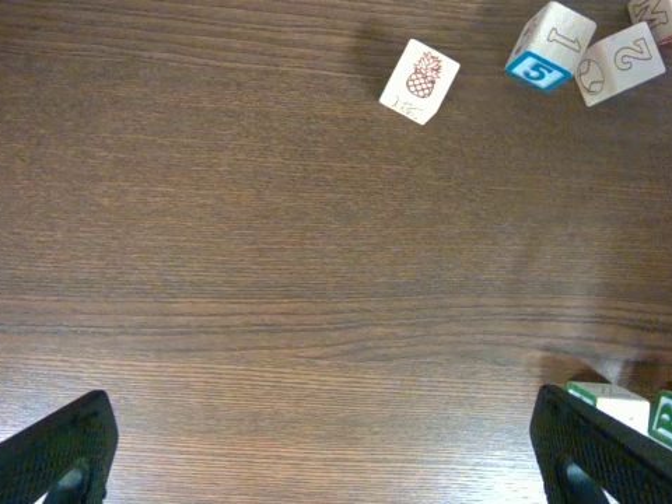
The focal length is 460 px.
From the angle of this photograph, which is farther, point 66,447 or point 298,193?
point 298,193

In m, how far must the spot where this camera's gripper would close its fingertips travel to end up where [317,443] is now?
0.196

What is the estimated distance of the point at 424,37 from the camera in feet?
0.901

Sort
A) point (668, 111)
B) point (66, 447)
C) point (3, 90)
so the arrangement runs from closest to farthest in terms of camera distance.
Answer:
point (66, 447) → point (3, 90) → point (668, 111)

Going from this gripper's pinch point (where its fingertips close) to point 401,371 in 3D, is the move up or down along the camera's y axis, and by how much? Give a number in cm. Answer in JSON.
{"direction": "down", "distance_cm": 3.9}

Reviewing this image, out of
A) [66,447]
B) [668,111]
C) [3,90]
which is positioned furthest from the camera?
[668,111]

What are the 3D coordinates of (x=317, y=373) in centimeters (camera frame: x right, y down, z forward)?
(-1.1, 7.3, 27.3)

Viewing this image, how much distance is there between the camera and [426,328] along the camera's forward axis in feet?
0.907

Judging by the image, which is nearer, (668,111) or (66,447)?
(66,447)

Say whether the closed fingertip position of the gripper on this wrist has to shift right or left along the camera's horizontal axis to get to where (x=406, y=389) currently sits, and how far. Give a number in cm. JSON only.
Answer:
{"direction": "right", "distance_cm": 4.6}

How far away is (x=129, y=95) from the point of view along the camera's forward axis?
0.265 metres

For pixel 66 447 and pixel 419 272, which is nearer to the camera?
pixel 66 447

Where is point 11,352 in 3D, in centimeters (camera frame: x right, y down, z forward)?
(-19.2, 5.9, 26.3)

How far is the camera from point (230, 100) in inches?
10.58

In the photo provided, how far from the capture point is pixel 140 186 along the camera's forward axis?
26.6 cm

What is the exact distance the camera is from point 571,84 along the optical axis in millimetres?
280

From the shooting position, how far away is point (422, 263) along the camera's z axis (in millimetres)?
276

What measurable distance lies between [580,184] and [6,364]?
363mm

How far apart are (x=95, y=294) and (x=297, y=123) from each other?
0.515ft

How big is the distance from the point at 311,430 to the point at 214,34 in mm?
244

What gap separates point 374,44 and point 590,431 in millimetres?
251

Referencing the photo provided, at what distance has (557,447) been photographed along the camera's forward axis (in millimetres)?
85

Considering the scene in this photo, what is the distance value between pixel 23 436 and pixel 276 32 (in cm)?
25.6

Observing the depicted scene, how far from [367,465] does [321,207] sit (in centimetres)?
15.9

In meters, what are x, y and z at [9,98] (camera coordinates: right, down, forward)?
(-0.193, -0.090, 0.261)

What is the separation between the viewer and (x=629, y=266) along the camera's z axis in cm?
28.3

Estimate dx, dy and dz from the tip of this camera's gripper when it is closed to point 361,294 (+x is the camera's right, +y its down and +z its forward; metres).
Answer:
(0.018, -0.008, 0.179)
